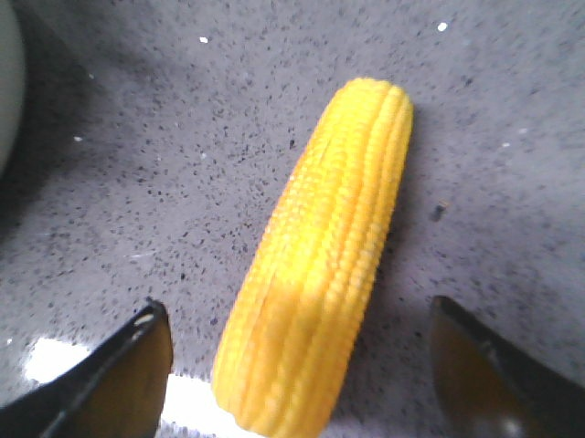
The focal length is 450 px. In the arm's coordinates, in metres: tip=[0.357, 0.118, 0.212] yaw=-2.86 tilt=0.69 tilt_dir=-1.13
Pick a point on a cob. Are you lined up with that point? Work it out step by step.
Cob: at (320, 265)
Going straight down, the gripper lands at: (316, 338)
Gap right in the image ≈ 0.004 m
Gap up in the image ≈ 0.027 m
Image right, in the arm's axes = (cos(yaw), sin(yaw)) = (cos(-2.86), sin(-2.86)) = (-0.961, -0.278)
Image up, in the arm's axes = (-sin(yaw), cos(yaw)) = (0.278, -0.961)
Move = gap right × image right + gap up × image up = 0.004 × (-0.961, -0.278) + 0.027 × (0.278, -0.961) = (0.004, -0.027) m
Target = tip + move = (0.357, 0.118) + (0.004, -0.027) = (0.361, 0.091) m
Distance to move = √(0.004² + (-0.027)²) = 0.027 m
Lined up (within 0.02 m)? 0.027 ≥ 0.02, so no
